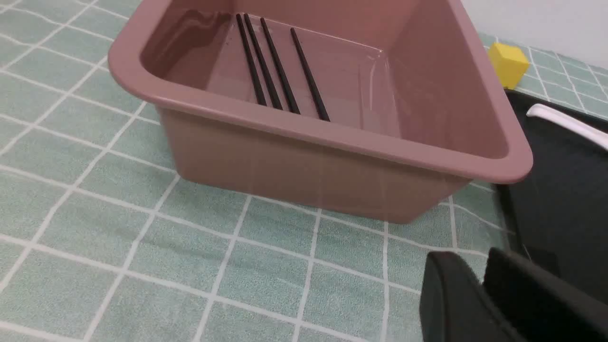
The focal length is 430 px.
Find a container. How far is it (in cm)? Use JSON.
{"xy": [304, 128], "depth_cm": 19.8}
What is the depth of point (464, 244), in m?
0.292
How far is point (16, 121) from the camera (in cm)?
26.5
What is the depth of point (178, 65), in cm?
27.5
